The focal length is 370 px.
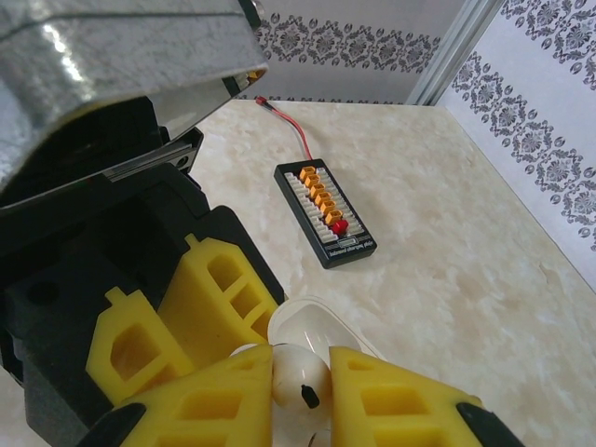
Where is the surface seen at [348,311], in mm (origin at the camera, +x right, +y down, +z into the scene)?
(52, 86, 377)

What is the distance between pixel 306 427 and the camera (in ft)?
0.302

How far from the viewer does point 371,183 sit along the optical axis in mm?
506

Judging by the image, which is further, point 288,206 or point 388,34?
point 388,34

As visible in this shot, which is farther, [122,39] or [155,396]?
[155,396]

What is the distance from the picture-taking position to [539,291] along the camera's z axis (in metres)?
0.470

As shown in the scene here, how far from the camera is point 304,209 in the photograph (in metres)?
0.422

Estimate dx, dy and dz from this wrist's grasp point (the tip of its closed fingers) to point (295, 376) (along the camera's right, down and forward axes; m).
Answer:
(-0.001, -0.001, -0.010)

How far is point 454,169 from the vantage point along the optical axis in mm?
584

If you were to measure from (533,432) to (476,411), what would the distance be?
1.277 feet

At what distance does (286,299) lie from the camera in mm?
124

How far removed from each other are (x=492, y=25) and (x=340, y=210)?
443mm

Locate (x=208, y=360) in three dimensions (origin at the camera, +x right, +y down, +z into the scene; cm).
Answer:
(-3.0, 4.4, 12.1)

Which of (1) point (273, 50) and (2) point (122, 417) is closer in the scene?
(2) point (122, 417)

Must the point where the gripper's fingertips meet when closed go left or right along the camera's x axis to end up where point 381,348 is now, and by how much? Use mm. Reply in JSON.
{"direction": "right", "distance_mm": 82}

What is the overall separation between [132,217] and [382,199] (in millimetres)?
420

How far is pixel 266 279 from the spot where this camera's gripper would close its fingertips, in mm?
35

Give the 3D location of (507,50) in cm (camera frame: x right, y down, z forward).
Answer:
(33.4, -28.1, 57.6)

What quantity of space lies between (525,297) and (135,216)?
0.492 meters

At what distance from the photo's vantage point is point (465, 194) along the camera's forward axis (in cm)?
55.1

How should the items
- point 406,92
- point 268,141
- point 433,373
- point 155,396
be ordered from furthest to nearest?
point 406,92 → point 268,141 → point 433,373 → point 155,396

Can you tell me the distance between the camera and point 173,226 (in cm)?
10.4

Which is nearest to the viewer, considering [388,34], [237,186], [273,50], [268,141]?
[237,186]

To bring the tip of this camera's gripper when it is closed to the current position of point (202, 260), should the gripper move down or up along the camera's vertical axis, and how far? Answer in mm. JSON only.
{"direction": "up", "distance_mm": 26}

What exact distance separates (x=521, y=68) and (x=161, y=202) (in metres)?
0.643

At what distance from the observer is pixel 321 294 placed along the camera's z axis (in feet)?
1.247

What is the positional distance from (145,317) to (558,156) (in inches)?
24.18
